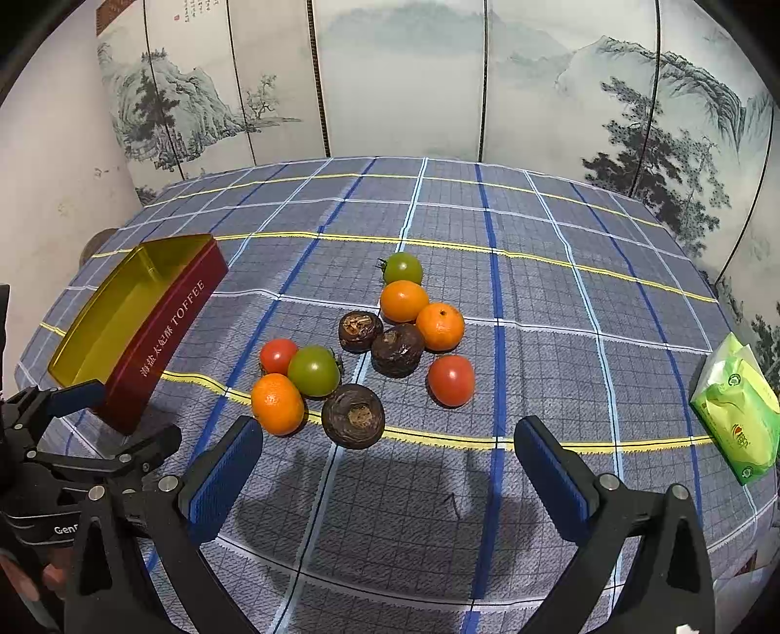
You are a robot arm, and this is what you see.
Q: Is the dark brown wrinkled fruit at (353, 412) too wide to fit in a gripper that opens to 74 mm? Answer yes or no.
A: no
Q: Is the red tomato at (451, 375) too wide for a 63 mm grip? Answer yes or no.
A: no
